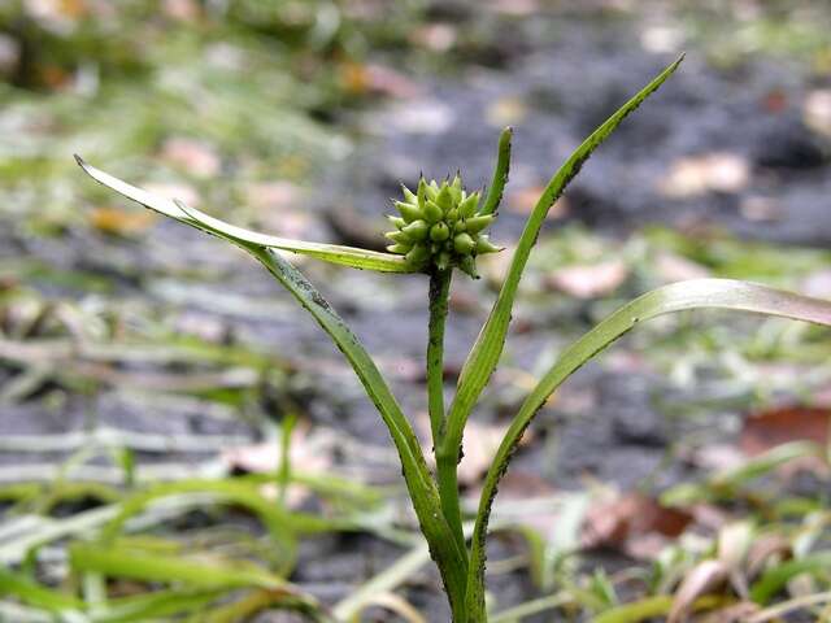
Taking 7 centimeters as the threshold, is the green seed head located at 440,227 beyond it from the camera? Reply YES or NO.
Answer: YES.
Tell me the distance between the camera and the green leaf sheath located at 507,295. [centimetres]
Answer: 15.8 centimeters.
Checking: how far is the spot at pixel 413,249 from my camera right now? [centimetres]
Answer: 15.4 centimeters.
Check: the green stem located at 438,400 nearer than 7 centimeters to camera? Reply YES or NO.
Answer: NO.
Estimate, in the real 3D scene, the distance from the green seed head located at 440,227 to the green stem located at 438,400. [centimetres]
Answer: 2.0 centimeters.
